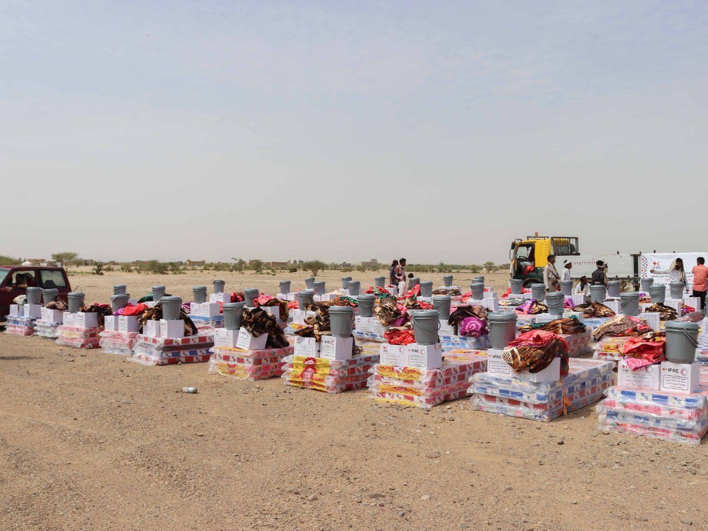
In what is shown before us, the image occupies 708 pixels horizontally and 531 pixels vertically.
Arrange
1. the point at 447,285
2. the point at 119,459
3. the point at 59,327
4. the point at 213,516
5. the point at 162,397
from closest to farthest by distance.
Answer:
the point at 213,516 → the point at 119,459 → the point at 162,397 → the point at 59,327 → the point at 447,285

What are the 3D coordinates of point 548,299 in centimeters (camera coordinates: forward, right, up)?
(1114, 357, -63)

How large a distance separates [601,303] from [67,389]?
1002cm

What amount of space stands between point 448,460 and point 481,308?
547 cm

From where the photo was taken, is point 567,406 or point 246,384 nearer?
point 567,406

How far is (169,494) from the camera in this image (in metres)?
4.75

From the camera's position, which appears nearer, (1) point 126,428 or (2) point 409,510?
(2) point 409,510

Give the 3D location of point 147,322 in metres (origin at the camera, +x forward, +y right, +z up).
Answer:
(10.65, -3.53, -0.99)

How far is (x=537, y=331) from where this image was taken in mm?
6658

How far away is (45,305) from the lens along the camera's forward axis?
13937mm

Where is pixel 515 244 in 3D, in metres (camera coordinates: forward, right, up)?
(23.24, 6.16, 0.80)

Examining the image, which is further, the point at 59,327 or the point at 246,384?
the point at 59,327

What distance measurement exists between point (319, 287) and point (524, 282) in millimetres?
8462

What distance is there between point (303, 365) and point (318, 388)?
1.36ft

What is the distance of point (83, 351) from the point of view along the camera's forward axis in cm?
1183

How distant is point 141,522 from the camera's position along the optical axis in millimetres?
4277

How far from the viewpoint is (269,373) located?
9051 millimetres

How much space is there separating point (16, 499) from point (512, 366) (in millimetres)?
4602

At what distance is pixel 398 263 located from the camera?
710 inches

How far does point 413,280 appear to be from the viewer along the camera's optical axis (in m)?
19.9

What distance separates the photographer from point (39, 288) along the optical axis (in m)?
14.4

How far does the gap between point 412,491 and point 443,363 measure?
3046 mm

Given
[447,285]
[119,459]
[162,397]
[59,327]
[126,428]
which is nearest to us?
[119,459]
